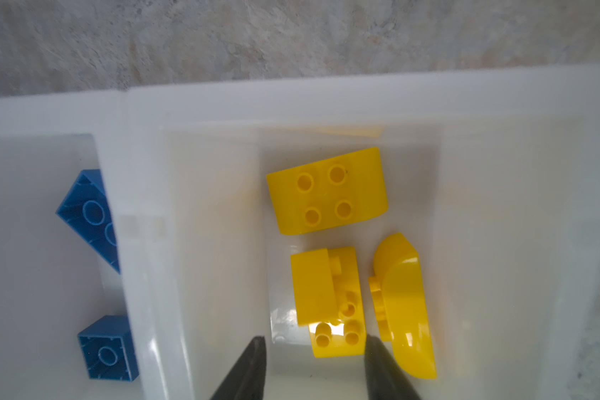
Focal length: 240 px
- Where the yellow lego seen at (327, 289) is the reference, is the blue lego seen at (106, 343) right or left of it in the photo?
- Left.
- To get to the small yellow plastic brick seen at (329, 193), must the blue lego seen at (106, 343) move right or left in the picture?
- Right.
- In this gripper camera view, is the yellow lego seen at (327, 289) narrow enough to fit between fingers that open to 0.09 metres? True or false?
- True.
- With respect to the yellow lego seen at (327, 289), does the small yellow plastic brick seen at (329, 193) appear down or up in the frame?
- Up.
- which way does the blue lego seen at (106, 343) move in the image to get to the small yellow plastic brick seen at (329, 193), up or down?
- Up.
